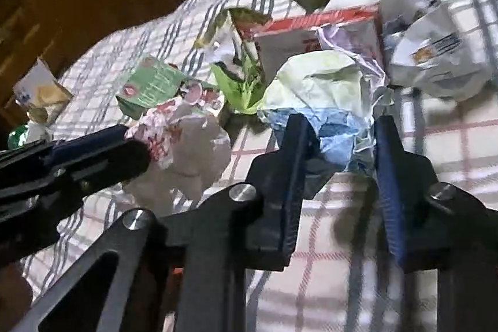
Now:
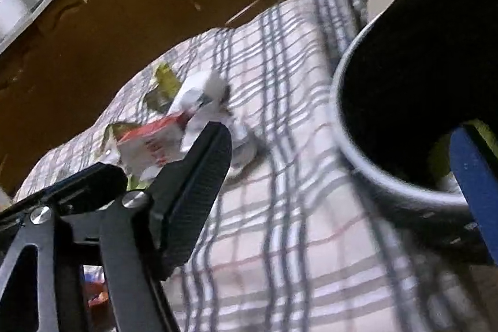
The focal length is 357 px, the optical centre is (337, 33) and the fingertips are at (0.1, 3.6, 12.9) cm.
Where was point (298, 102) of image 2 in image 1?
out of view
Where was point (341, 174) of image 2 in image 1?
out of view
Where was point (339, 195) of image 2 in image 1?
out of view
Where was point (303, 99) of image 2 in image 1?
out of view
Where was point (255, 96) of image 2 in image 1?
[462, 11]
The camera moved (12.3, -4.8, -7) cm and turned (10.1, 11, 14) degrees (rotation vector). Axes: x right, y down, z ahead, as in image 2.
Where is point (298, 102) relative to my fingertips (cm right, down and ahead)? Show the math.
In image 1: out of view, so can't triangulate
Depth by eye ~ 29.1 cm
Right of the camera = (x - centre x) * depth / focal length = (298 - 337) * 29.1 / 357 = -3.2 cm
Down from the camera = (y - centre y) * depth / focal length = (102 - 33) * 29.1 / 357 = 5.6 cm
From the fingertips = (right, down, depth) - fingertips = (-3.2, 5.6, 29.1) - (0.1, 3.6, 12.9) = (-3.3, 2.0, 16.2) cm
If I closed now, would that point be between the fingertips? no
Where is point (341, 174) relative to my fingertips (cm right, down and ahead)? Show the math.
In image 1: out of view, so can't triangulate
Depth by eye ~ 19.8 cm
Right of the camera ~ 0.3 cm
Down from the camera ~ 8.2 cm
From the fingertips = (right, down, depth) - fingertips = (0.3, 8.2, 19.8) - (0.1, 3.6, 12.9) = (0.2, 4.6, 6.9) cm
If I closed now, would that point be between the fingertips? no
